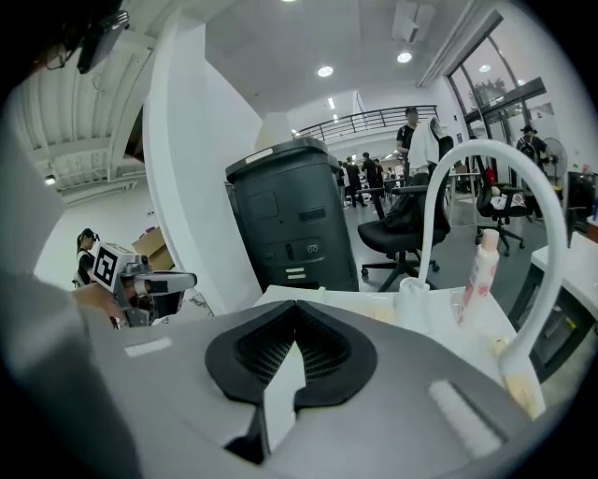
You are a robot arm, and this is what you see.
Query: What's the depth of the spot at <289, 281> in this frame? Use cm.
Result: The spot at <289, 281> sits about 74.5 cm away.
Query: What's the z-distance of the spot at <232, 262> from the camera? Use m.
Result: Approximately 0.609 m.
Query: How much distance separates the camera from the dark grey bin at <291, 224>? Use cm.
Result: Around 64.6 cm.
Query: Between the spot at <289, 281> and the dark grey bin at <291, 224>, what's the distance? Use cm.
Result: I get 31.3 cm.
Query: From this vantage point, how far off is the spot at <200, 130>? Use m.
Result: The spot at <200, 130> sits about 0.473 m away.
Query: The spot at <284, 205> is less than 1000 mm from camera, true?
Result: Yes
